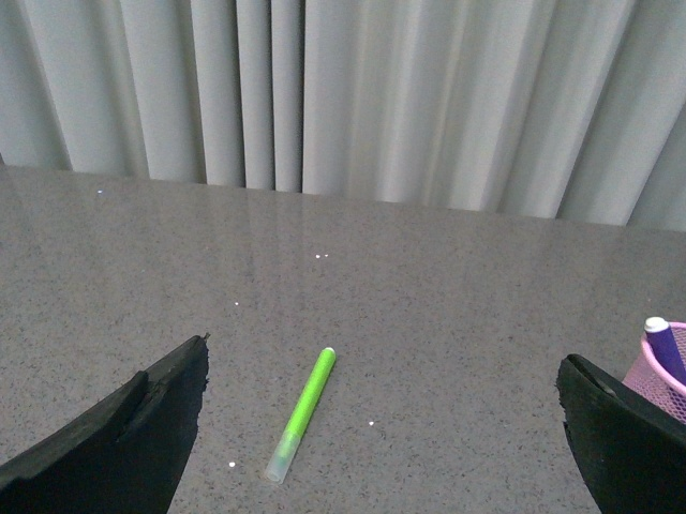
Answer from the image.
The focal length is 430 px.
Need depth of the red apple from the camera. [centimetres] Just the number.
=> Not found.
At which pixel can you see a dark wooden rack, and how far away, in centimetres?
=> Dark wooden rack not found.
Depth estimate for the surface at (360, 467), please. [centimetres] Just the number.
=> 31.8
